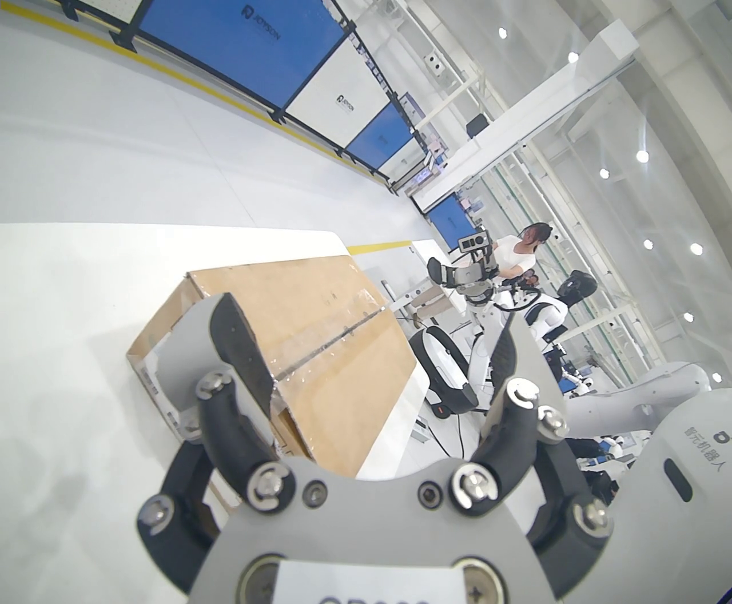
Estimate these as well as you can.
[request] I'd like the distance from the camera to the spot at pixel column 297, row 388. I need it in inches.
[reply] ~9.9 in.
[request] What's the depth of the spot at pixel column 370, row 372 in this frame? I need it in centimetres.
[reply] ~36.1 cm.
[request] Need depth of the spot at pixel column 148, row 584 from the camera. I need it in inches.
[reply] ~8.4 in.
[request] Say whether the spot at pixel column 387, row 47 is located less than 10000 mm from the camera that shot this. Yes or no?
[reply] Yes.
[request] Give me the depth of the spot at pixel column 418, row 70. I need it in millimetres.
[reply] ~5468 mm.
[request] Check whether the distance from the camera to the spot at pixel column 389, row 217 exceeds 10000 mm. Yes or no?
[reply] No.
